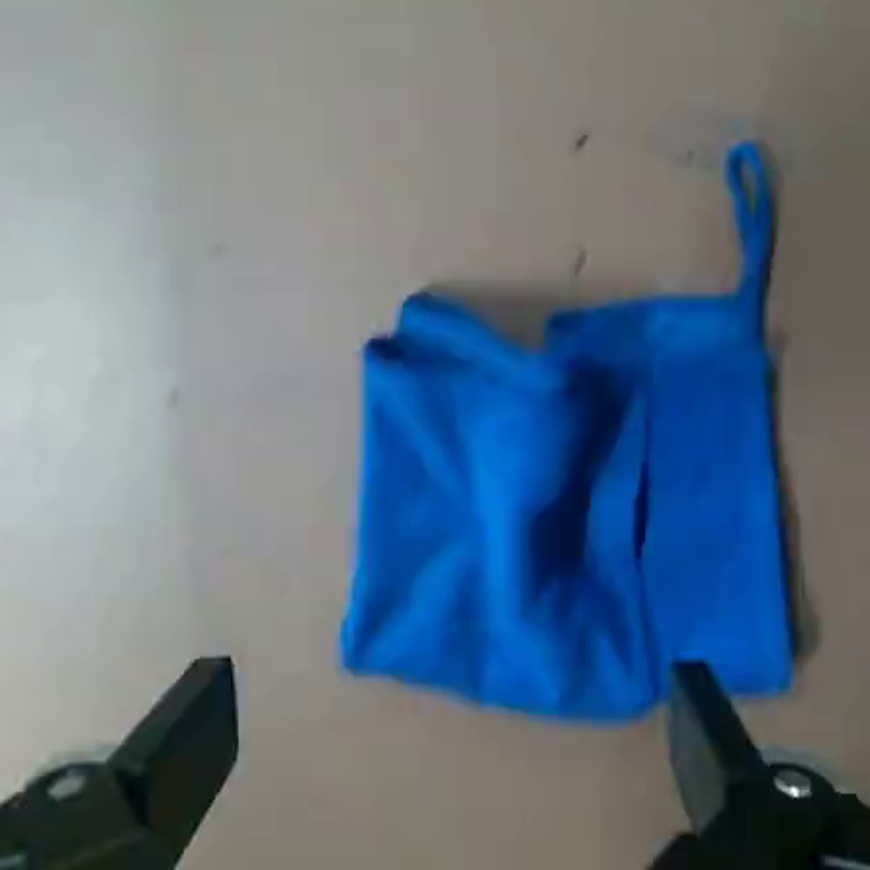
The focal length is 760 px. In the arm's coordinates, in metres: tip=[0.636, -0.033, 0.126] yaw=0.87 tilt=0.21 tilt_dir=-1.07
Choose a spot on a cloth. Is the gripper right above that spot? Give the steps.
Cloth: at (567, 509)
Going straight down, the gripper lands at: (493, 492)
Error right in the image ≈ 0.024 m
Error up in the image ≈ -0.010 m
Image right, in the arm's axes = (cos(yaw), sin(yaw)) = (cos(0.87), sin(0.87)) = (0.645, 0.764)
Image up, in the arm's axes = (-sin(yaw), cos(yaw)) = (-0.764, 0.645)
Move = error right * image right + error up * image up = 0.024 * (0.645, 0.764) + (-0.010) * (-0.764, 0.645) = (0.023, 0.012) m
Target = tip + move = (0.636, -0.033) + (0.023, 0.012) = (0.659, -0.021) m
Length of the move = sqrt(0.023^2 + 0.012^2) = 0.026 m
Lined up (within 0.02 m)? 0.026 >= 0.02, so no
